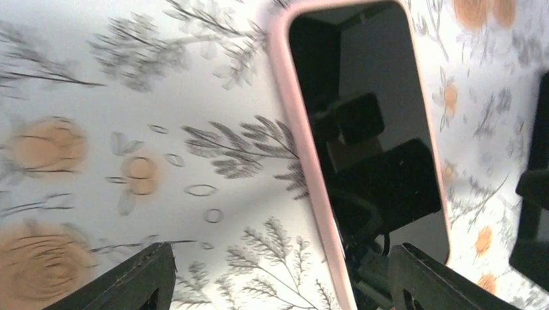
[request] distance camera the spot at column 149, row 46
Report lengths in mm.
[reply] 98 mm
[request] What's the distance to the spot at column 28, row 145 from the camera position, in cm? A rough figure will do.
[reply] 9 cm
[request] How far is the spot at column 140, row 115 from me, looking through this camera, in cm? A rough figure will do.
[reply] 10 cm
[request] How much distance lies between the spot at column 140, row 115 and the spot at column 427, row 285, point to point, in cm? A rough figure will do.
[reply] 10 cm
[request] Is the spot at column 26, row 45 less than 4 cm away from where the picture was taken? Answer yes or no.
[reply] No
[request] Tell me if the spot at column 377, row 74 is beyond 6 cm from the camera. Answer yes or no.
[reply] Yes
